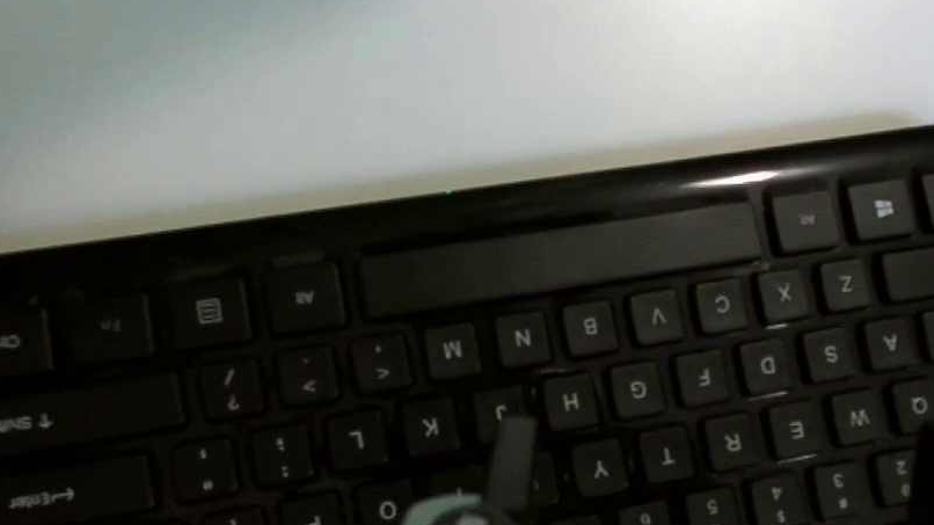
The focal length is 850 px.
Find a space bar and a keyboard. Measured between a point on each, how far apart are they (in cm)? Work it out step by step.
Space bar: pixel (549, 260), depth ~ 23.5 cm
Keyboard: pixel (117, 408), depth ~ 21.7 cm
Difference in the image plane ~ 11.7 cm
Depth difference = 23.5 - 21.7 = 1.8 cm
Total distance = sqrt(difference in the image plane**2 + depth difference**2) = sqrt(11.7**2 + 1.8**2) = 11.8 cm
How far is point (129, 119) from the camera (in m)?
0.236
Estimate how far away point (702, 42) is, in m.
0.261
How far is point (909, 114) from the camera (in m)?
0.268
